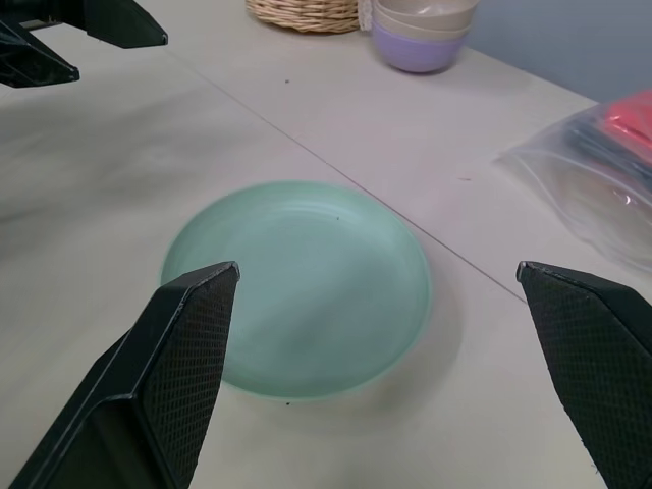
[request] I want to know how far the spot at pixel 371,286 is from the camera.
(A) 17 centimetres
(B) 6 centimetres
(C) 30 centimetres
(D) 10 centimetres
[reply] C
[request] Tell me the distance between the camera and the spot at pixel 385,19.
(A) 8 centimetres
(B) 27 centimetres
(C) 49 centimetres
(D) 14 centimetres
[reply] C
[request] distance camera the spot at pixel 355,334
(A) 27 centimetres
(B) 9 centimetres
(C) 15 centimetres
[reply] A
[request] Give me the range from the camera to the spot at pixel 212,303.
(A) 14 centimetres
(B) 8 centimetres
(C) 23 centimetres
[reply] B
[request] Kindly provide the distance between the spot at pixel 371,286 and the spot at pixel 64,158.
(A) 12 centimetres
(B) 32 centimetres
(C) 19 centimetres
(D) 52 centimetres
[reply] B
